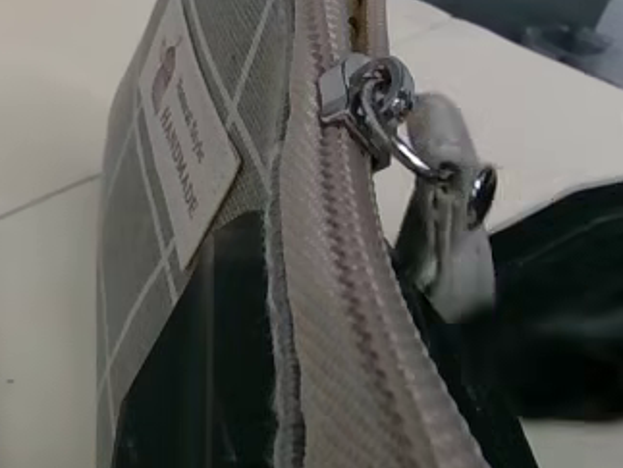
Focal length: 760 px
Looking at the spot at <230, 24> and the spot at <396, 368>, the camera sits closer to the spot at <396, 368>.
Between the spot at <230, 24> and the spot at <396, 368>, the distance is three inches.
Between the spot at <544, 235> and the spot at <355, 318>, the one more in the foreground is the spot at <355, 318>.
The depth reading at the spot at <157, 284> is five inches.
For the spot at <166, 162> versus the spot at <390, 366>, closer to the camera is the spot at <390, 366>.
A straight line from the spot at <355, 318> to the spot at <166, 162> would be three inches long.
